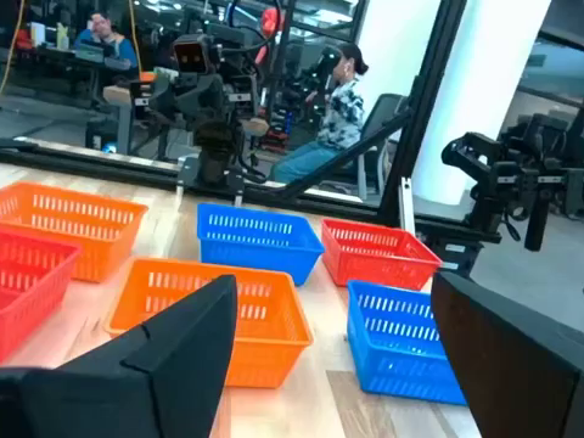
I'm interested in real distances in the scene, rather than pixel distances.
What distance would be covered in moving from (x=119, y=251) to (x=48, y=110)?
189.09 inches

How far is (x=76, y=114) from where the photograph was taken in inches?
170.60

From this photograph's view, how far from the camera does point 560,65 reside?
3.477 meters

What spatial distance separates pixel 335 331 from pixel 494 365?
370 millimetres

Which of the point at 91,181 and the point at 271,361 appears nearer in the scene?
the point at 271,361

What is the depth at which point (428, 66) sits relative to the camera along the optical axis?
75.2 cm

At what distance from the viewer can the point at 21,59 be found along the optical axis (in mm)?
4080

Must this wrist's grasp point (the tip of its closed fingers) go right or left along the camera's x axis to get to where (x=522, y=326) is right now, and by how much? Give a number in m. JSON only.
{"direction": "right", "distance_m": 0.030}

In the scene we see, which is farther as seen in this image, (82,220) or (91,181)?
(91,181)

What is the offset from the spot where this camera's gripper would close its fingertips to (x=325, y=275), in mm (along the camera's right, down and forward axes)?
(36, 60, 449)

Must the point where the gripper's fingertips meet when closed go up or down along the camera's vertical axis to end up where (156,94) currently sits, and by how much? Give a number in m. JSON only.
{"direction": "up", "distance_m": 0.189}

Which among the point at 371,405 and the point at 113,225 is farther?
the point at 113,225

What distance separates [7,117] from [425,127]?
15.100 feet

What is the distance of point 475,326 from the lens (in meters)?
0.083

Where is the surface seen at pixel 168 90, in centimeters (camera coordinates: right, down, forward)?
(-16.7, -17.3, 53.6)

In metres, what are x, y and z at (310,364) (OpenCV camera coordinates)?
(0.018, 0.139, 0.374)

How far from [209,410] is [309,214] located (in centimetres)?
72.3

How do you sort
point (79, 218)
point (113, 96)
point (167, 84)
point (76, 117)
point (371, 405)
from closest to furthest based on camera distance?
point (371, 405) < point (79, 218) < point (167, 84) < point (113, 96) < point (76, 117)

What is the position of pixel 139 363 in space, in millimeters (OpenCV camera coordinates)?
(-24, 22, 60)

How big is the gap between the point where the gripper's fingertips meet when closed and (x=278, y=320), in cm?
29.0

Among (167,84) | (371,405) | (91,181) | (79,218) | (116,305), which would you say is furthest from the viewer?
(91,181)

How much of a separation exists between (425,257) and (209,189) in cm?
41.6

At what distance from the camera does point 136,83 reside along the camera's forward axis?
0.582 metres

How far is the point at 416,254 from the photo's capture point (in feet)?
1.972

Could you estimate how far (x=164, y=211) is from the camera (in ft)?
2.129

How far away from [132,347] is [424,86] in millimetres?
800

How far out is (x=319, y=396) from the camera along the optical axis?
33.8 centimetres
